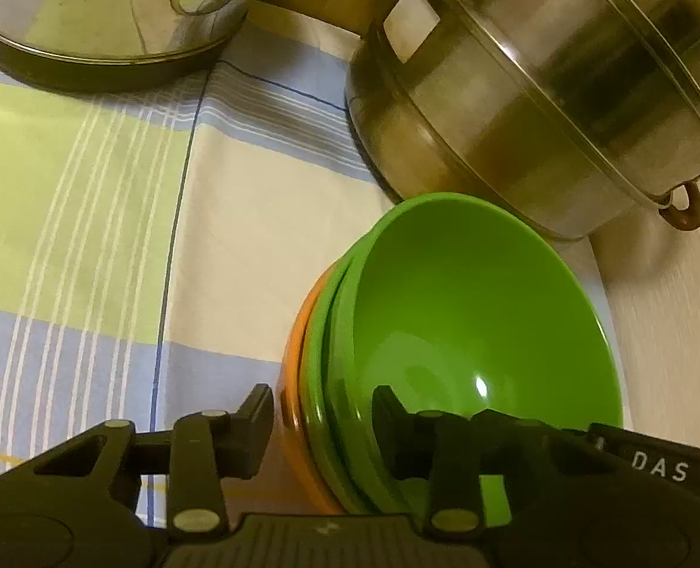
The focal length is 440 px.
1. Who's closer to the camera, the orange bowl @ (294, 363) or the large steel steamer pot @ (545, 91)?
The orange bowl.
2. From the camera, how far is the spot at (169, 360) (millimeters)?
202 mm.
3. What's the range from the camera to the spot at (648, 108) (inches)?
7.6 in.
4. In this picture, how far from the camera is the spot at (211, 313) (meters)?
0.223 m.
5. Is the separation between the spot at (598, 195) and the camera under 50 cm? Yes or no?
Yes.
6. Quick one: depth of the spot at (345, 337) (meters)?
0.123 m.
